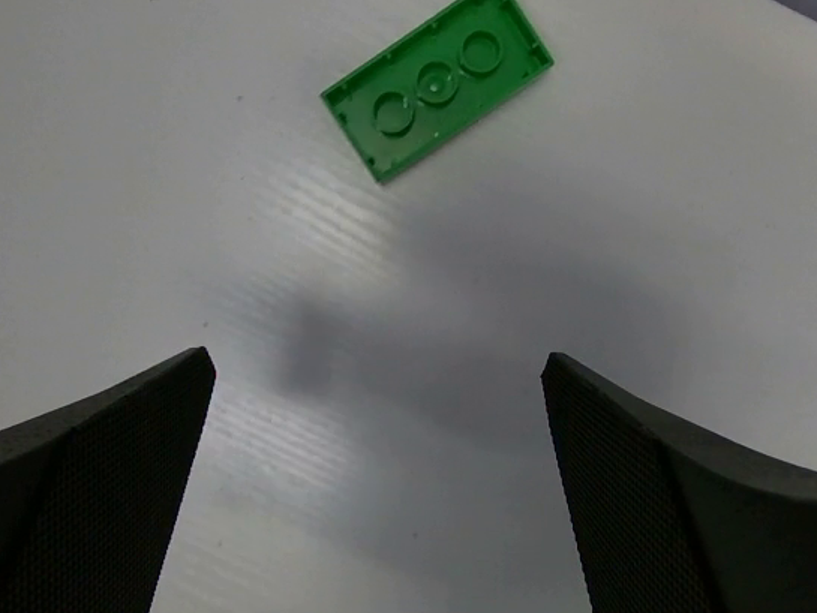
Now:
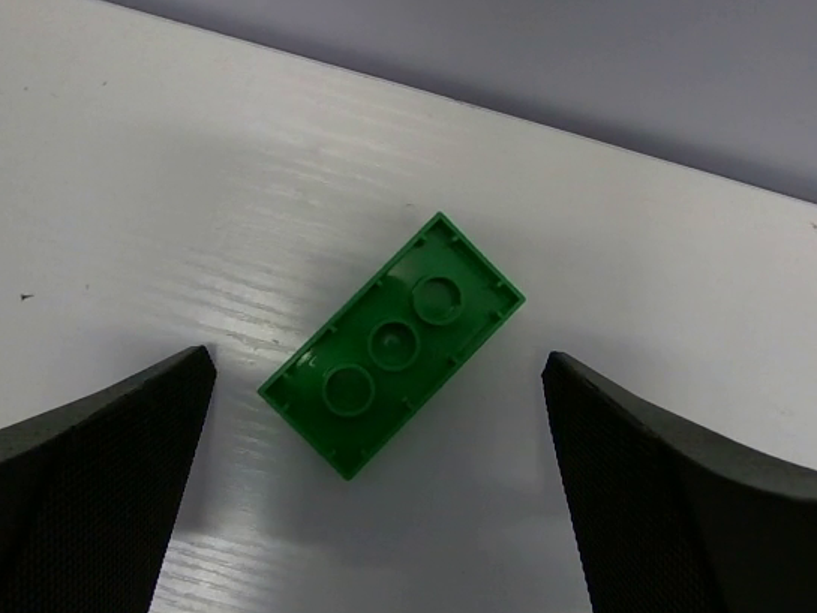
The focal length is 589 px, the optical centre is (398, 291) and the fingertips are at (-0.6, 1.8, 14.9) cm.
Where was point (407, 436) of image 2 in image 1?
[432, 165]
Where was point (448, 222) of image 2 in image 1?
out of view
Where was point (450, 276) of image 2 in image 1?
[494, 32]
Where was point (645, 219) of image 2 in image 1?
[683, 22]
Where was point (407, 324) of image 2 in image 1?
[449, 66]
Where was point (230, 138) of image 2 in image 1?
out of view
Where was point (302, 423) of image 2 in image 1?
[350, 129]
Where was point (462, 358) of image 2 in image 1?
[492, 105]
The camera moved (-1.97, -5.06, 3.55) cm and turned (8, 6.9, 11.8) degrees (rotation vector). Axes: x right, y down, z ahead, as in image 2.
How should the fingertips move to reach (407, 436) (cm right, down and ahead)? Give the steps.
Same point in image 1: (432, 165)
Lens distortion: small
Without the rotation = (432, 165) rotated by (-8, -6.9, -11.8) degrees = (344, 251)
Disparity in y = 251 - 436 = -185 px
Pixels from centre = 251 - 291 = -40 px
Depth = (focal length · move down - pixels from centre · move ahead) / disparity = (589 · (-5.06) - (-40) · 3.55) / (-185) = (-2980.34 - (-142)) / (-185) = -2838.34 / (-185) = 15.3 cm
Right of the camera = (x - centre x) · depth / focal length = (407 - 398) · 15.3 / 589 = 0.2 cm
Down from the camera = (y - centre y) · depth / focal length = (436 - 291) · 15.3 / 589 = 3.8 cm
Offset = (right, down, depth) - fingertips = (0.2, 3.8, 15.3) - (-0.6, 1.8, 14.9) = (0.8, 2.0, 0.4) cm
Between the fingers? maybe
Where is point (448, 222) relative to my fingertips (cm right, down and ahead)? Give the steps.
Same point in image 1: out of view, so can't triangulate
Estimated depth ≈ 14.7 cm
Right of the camera = (x - centre x) · depth / focal length = (448 - 398) · 14.7 / 589 = 1.2 cm
Down from the camera = (y - centre y) · depth / focal length = (222 - 291) · 14.7 / 589 = -1.7 cm
Offset = (right, down, depth) - fingertips = (1.2, -1.7, 14.7) - (-0.6, 1.8, 14.9) = (1.8, -3.5, -0.2) cm
Between the fingers? no
